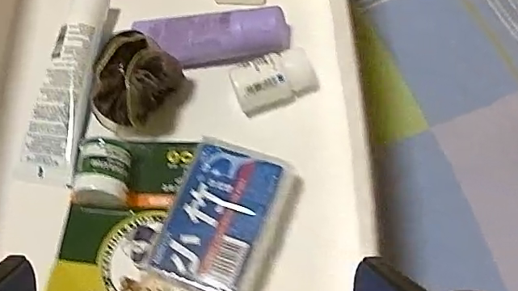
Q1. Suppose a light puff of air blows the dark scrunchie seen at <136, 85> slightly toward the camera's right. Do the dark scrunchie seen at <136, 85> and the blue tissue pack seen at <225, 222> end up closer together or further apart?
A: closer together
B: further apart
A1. A: closer together

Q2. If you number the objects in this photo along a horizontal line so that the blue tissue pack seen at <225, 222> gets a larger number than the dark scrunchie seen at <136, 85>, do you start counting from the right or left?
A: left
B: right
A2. A: left

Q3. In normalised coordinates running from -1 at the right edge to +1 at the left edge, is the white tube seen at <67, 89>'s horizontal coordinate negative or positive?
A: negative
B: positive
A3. B: positive

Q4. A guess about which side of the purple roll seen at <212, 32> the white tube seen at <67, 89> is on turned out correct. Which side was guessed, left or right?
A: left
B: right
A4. A: left

